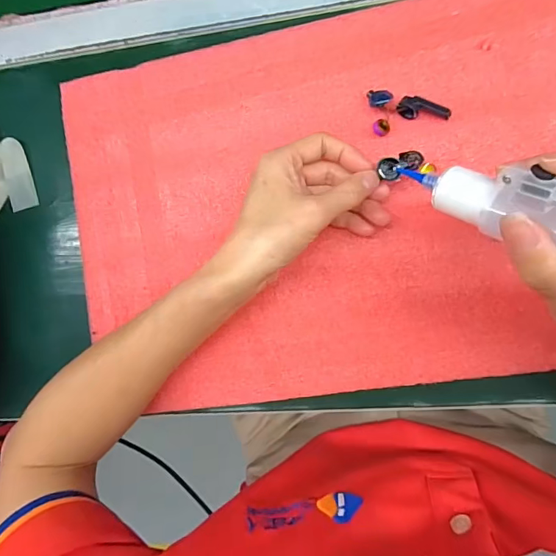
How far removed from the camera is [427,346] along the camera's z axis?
12.14 inches

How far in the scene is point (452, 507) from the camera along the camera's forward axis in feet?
0.888

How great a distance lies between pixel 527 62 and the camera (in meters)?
0.288

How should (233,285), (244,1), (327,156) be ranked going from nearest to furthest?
1. (233,285)
2. (327,156)
3. (244,1)

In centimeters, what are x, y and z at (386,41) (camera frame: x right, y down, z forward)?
(7.6, -16.7, 29.6)

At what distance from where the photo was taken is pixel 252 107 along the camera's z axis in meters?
0.315

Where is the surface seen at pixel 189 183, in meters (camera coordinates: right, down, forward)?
(-0.068, -0.073, 0.324)

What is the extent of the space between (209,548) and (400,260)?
0.214 m

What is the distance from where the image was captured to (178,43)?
326 mm

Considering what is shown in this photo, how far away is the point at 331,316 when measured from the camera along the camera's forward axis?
31.6cm

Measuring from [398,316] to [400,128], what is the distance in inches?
5.19

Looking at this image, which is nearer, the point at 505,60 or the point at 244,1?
the point at 505,60

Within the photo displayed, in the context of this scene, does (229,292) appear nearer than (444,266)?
Yes

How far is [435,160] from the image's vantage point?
0.983 ft

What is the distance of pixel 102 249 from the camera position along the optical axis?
13.27 inches

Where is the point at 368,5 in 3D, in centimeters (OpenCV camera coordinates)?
(6.7, -20.2, 31.0)

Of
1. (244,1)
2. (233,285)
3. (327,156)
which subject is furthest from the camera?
(244,1)

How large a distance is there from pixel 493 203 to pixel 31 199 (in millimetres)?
341

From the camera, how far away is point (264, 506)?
0.289 meters

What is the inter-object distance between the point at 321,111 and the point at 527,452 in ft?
1.119

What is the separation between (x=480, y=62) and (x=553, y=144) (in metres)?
0.073

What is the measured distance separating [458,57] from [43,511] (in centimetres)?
39.7

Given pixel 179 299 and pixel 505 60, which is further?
pixel 505 60
